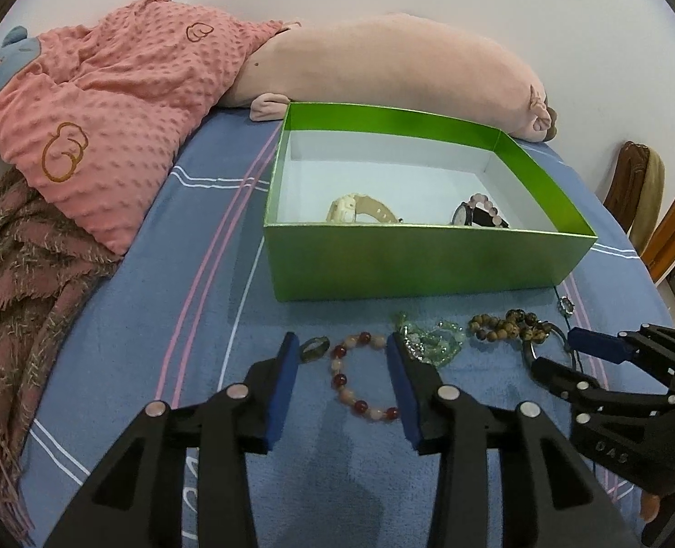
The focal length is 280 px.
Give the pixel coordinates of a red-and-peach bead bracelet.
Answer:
[357,375]

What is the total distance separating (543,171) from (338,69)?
1.095 feet

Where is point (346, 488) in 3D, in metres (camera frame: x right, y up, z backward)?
(0.005, -0.117, -0.120)

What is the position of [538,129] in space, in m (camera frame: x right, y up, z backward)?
(0.389, 0.279, -0.383)

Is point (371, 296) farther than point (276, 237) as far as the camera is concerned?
Yes

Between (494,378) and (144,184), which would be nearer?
(494,378)

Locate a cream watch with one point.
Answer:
(355,209)

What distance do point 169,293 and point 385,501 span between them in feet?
0.669

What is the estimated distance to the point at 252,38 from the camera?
343 millimetres

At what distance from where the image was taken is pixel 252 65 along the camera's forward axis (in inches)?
14.38

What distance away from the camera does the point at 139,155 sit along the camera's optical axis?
0.695 ft

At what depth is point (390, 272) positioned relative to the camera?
176mm

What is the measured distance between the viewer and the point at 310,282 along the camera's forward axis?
7.00 inches

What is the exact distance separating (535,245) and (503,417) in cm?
15.4

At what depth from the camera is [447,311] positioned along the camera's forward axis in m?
0.199

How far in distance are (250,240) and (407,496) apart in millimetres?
221

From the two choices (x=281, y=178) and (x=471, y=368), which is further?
(x=281, y=178)

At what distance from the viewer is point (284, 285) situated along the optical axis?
179mm

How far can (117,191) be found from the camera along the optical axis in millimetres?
184

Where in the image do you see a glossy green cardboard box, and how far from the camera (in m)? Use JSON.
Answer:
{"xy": [423, 261], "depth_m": 0.170}
